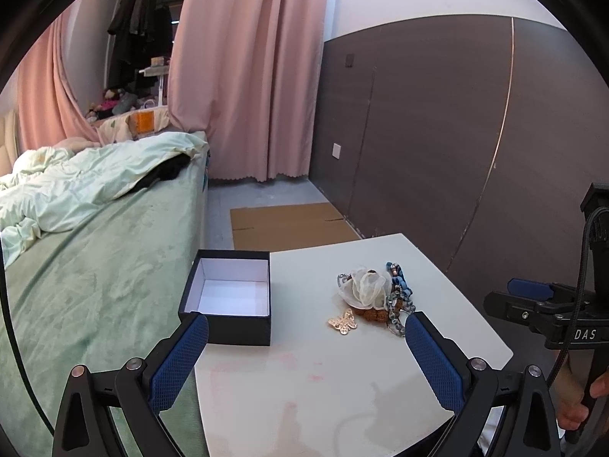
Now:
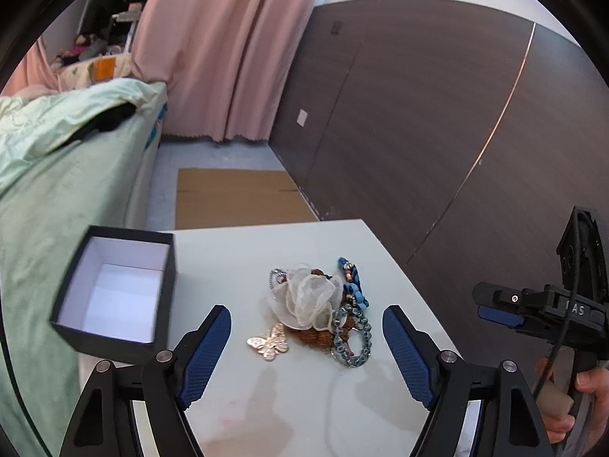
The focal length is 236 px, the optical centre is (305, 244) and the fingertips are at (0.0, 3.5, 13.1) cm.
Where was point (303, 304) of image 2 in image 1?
[365, 292]
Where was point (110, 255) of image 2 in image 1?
[213, 272]
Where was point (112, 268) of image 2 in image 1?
[213, 283]
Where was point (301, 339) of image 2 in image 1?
[365, 318]
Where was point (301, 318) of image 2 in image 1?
[364, 302]
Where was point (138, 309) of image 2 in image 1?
[243, 308]
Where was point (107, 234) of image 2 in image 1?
[213, 255]
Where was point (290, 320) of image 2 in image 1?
[357, 304]
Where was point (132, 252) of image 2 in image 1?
[234, 268]
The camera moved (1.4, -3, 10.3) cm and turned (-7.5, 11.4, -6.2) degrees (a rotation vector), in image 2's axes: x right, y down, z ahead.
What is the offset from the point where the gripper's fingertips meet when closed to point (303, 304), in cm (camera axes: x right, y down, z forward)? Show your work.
In image 1: (365, 292)
Lens distortion: small
With the camera's turn undone = (365, 292) rotated by (7.5, -11.4, 6.2) degrees = (313, 263)
Shift in y = 263 − 304 = -41 px
Pixels from centre = 263 − 244 = 19 px
Depth = (focal length × move down − pixels from centre × move ahead) ÷ shift = (236 × (-3) − 19 × 10.3) ÷ (-41) = (-708 − 195.7) ÷ (-41) = -903.7 ÷ (-41) = 22.0 cm
Right of the camera = (x − centre x) × depth ÷ focal length = (303 − 305) × 22.0 ÷ 236 = -0.2 cm
Down from the camera = (y − centre y) × depth ÷ focal length = (304 − 244) × 22.0 ÷ 236 = 5.6 cm
Offset = (right, down, depth) − fingertips = (-0.2, 5.6, 22.0) − (0.0, 3.5, 13.1) = (-0.2, 2.1, 8.9) cm
If I closed now, would that point be between the fingertips? no
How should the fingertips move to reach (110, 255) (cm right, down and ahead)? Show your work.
In image 1: (213, 272)
Lens distortion: too large to triangulate
Depth by eye ≈ 19.2 cm
Right of the camera ≈ -21.1 cm
Down from the camera ≈ 1.1 cm
Offset = (right, down, depth) − fingertips = (-21.1, 1.1, 19.2) − (0.0, 3.5, 13.1) = (-21.1, -2.4, 6.1) cm
If I closed now, would that point be between the fingertips? no
